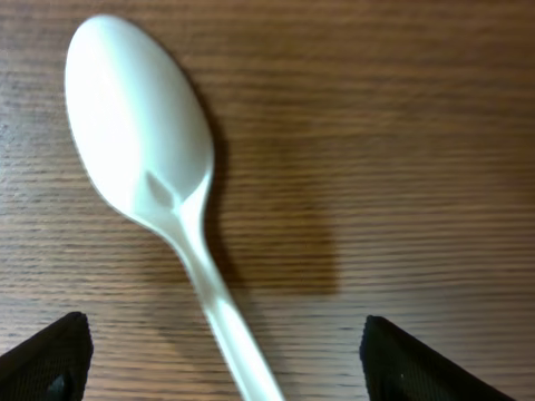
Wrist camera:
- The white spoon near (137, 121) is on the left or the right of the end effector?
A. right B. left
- B. left
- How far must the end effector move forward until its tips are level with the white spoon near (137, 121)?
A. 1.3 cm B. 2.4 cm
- B. 2.4 cm
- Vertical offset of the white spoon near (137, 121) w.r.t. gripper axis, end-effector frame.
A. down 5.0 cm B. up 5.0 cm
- B. up 5.0 cm
